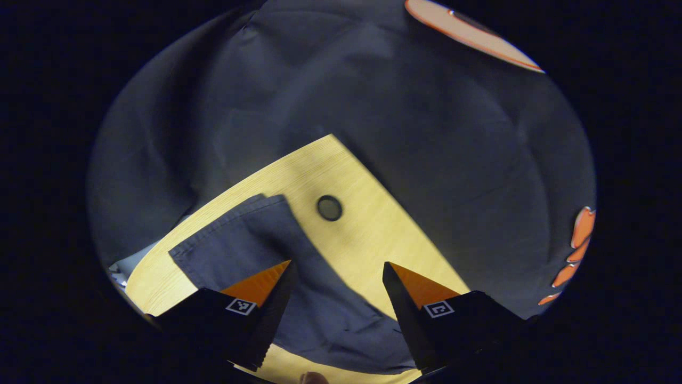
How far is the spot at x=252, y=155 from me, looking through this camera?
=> That's 52.2 cm.
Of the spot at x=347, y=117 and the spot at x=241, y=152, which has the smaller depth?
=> the spot at x=347, y=117
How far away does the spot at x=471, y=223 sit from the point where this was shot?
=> Roughly 28.3 cm.
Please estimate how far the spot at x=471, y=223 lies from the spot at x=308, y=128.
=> About 49.6 cm, straight-line.
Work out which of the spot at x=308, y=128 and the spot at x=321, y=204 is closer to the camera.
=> Should be the spot at x=321, y=204.
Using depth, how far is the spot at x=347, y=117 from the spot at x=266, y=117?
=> About 25.9 cm.
